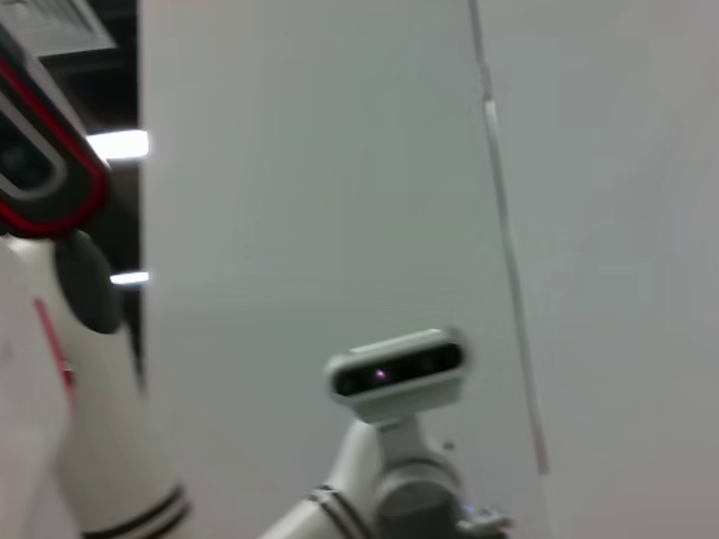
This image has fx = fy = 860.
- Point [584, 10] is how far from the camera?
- ~960mm
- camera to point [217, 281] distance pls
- ~910mm
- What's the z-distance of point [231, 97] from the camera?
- ~967mm
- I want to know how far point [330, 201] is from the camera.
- ~921mm
